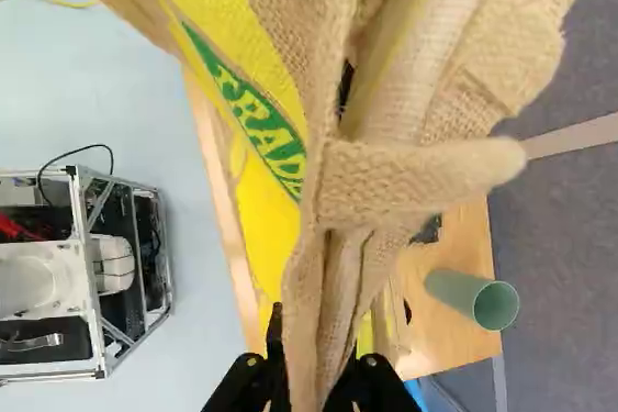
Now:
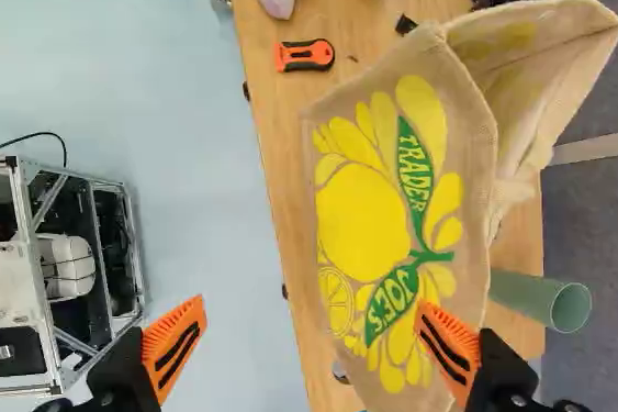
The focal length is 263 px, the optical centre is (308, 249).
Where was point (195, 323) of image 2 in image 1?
moved
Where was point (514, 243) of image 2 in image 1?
[456, 244]
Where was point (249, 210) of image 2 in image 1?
hidden
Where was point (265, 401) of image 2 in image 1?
hidden
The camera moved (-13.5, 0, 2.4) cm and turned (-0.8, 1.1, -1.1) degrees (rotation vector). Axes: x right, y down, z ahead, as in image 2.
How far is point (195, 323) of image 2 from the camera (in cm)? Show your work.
In image 1: it moved, so can't triangulate
Estimated depth ~ 16.5 cm
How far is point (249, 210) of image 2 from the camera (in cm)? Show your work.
In image 1: hidden, so can't triangulate
Estimated depth ~ 118.4 cm
